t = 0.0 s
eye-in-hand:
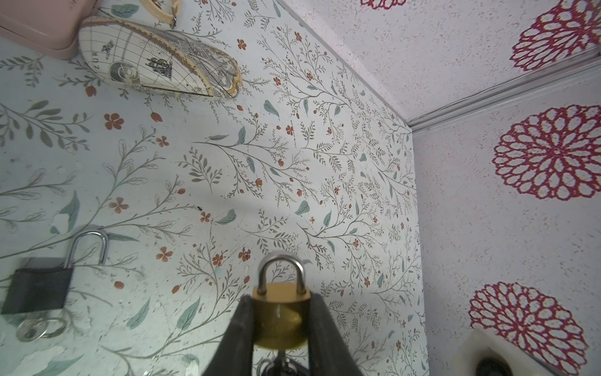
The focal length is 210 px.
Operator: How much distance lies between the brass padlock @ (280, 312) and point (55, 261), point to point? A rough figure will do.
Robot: Approximately 21 centimetres
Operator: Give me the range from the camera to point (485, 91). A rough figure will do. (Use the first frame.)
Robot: Approximately 58 centimetres
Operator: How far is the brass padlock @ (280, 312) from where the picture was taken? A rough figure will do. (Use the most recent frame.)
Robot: Approximately 8 centimetres
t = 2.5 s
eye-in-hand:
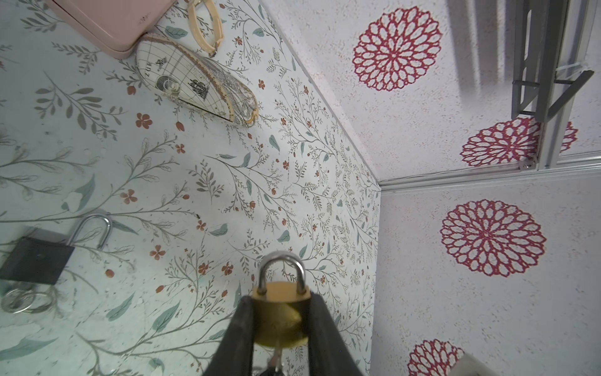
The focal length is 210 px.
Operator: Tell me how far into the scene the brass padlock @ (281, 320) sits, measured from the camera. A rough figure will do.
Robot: Approximately 8 centimetres
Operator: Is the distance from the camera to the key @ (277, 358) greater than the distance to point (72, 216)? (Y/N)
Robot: N
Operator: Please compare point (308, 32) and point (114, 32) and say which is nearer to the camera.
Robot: Point (114, 32)
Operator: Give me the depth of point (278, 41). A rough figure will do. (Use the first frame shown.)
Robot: Approximately 38 centimetres
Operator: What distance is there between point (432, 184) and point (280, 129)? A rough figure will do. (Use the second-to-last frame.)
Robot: Approximately 57 centimetres
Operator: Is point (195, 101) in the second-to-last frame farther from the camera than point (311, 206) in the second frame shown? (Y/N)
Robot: N
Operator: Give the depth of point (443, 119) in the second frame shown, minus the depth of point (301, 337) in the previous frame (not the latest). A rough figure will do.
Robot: 48 centimetres
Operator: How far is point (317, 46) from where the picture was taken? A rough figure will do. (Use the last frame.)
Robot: Approximately 49 centimetres
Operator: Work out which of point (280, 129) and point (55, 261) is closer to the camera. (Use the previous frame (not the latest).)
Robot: Point (55, 261)
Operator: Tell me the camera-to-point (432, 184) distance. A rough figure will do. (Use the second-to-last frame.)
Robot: Approximately 65 centimetres
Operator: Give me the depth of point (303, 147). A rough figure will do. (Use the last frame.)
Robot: Approximately 45 centimetres
